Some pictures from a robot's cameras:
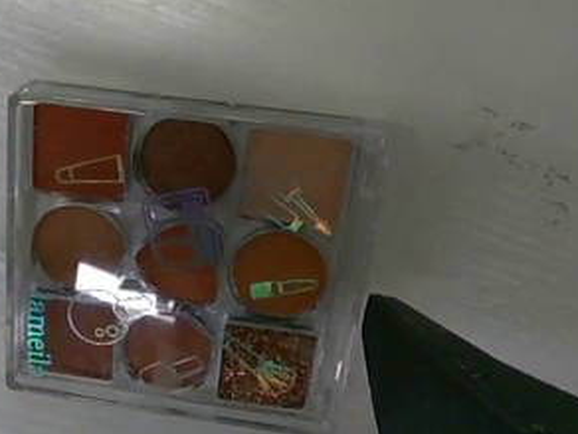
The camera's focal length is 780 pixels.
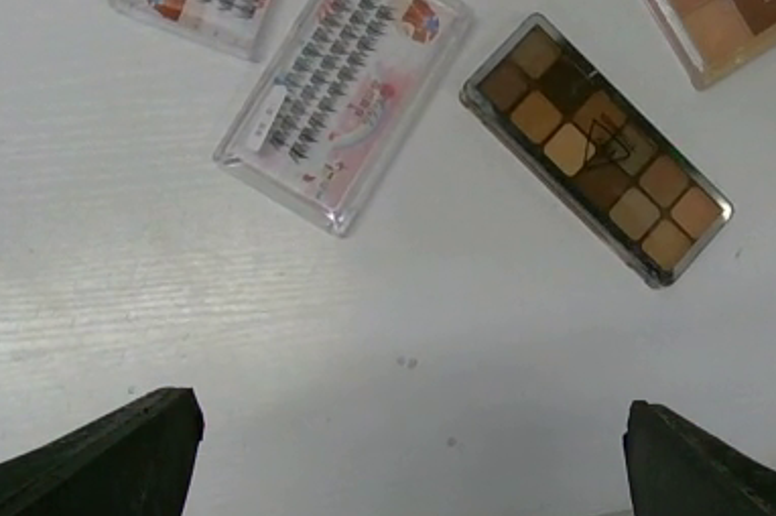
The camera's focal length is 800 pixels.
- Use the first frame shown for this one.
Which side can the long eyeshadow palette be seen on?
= left
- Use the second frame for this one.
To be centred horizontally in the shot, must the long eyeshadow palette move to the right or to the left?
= left
